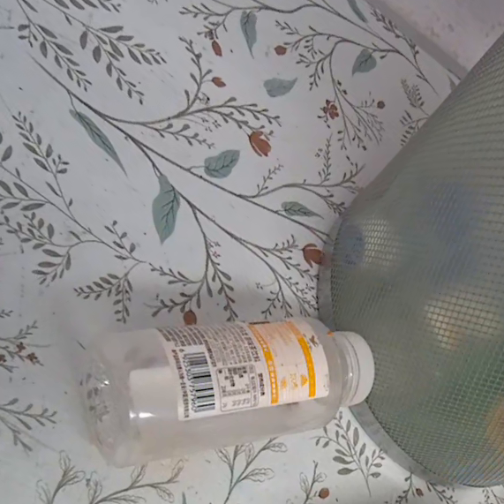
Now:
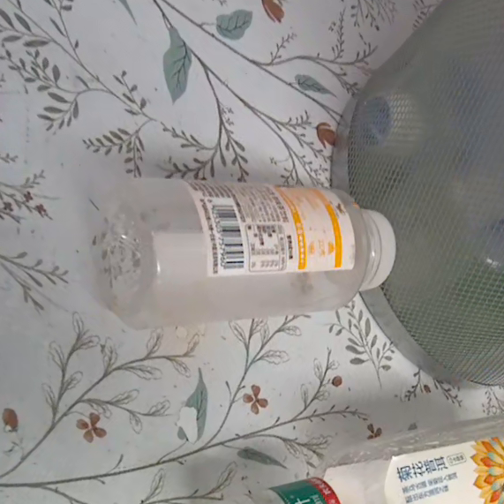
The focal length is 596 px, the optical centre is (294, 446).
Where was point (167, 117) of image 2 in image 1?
[155, 258]
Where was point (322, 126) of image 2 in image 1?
[309, 247]
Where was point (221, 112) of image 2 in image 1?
[208, 246]
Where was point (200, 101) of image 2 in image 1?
[188, 238]
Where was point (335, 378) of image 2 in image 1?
[322, 490]
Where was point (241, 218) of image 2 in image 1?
[212, 363]
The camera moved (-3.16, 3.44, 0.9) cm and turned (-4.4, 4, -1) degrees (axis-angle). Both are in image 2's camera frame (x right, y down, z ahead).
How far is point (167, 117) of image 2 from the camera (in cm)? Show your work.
Same point in image 1: (155, 258)
Lens distortion: small, but non-square pixels can throw off triangulation
Estimated depth: about 30.5 cm
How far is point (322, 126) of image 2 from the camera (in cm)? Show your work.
Same point in image 1: (309, 247)
Lens distortion: small, but non-square pixels can throw off triangulation
Estimated depth: about 36.6 cm
